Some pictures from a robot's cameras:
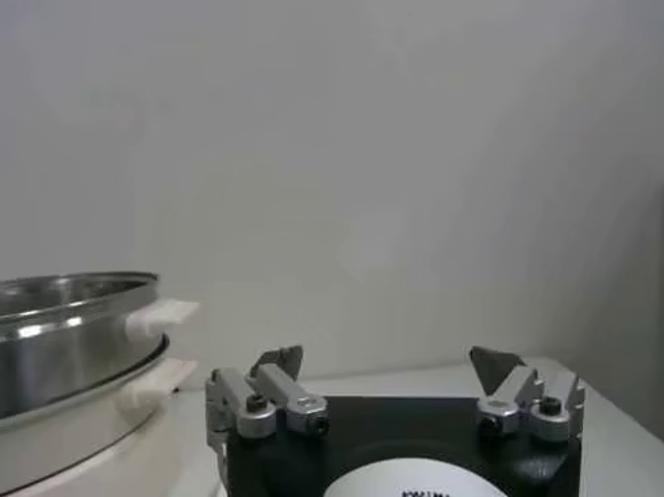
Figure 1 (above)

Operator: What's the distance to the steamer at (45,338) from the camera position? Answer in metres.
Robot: 0.348
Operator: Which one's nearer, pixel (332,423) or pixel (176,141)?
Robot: pixel (332,423)
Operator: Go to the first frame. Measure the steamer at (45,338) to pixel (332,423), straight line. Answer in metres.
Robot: 0.290
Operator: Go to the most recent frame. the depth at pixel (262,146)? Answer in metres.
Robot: 0.680
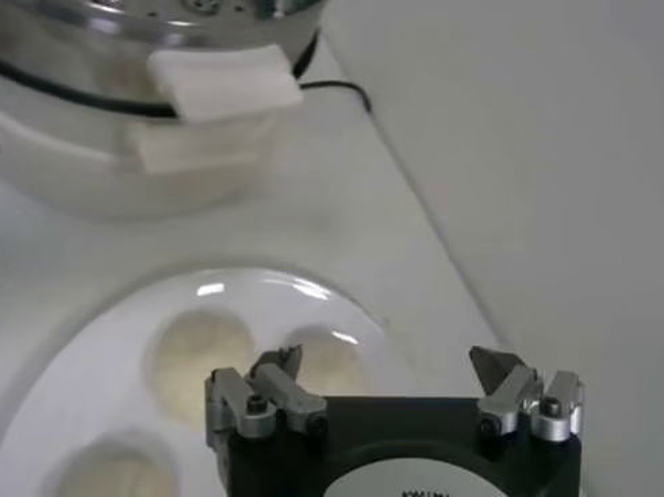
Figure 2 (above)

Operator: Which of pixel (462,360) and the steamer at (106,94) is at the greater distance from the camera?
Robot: pixel (462,360)
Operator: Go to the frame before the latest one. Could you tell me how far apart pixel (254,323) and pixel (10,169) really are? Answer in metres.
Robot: 0.432
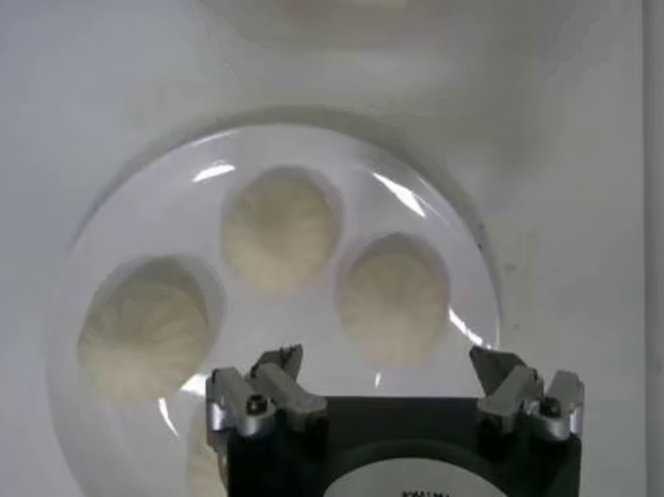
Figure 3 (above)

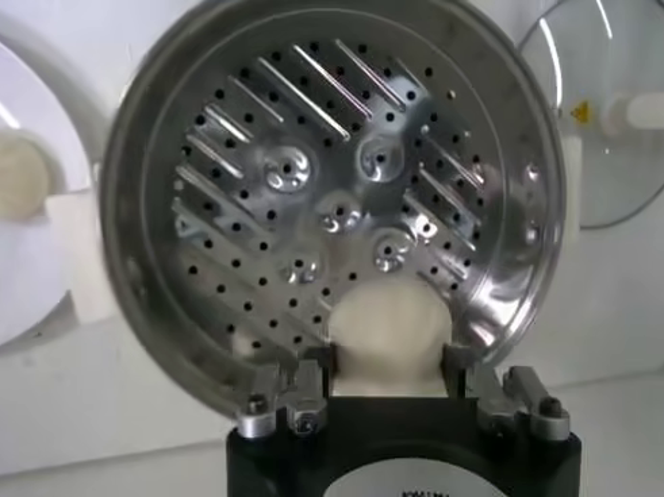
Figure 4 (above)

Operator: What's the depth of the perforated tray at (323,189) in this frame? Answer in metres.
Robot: 0.341
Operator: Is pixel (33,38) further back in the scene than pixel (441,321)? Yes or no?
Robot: Yes.
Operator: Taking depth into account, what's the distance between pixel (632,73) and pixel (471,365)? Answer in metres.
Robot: 0.535
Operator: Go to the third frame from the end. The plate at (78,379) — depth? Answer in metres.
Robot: 0.321
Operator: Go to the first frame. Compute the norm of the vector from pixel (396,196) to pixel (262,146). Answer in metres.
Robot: 0.214
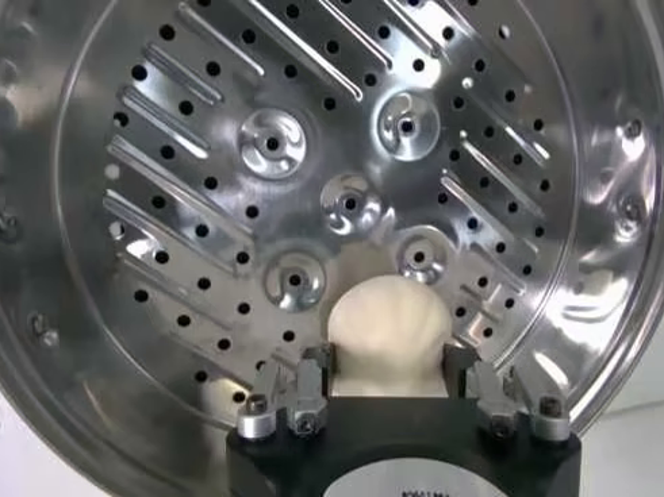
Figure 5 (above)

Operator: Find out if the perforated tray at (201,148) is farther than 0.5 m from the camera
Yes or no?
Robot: No.
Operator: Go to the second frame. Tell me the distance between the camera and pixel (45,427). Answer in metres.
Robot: 0.302
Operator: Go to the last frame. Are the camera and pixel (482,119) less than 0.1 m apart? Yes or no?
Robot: No.
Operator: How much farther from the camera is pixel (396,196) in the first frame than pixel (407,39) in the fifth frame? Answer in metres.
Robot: 0.449
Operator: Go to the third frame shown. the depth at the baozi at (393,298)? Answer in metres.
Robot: 0.338
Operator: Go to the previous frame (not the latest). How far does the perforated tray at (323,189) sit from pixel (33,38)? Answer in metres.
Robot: 0.305
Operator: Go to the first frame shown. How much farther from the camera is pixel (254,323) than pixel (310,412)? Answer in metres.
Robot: 0.576
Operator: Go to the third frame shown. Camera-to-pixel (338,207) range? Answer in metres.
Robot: 0.338
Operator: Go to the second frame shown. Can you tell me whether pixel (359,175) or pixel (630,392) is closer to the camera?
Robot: pixel (630,392)
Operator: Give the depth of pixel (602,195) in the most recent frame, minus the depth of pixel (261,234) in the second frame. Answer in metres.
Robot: -0.217
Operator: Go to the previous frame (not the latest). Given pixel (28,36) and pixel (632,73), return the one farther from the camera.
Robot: pixel (632,73)
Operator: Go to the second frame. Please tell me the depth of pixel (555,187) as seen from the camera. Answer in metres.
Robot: 0.395
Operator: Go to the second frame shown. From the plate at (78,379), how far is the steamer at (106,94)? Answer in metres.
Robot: 0.192
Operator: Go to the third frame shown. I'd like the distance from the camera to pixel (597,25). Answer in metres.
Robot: 0.365
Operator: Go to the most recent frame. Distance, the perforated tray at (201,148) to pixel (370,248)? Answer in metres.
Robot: 0.101
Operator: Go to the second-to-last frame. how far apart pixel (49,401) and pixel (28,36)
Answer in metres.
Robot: 0.352
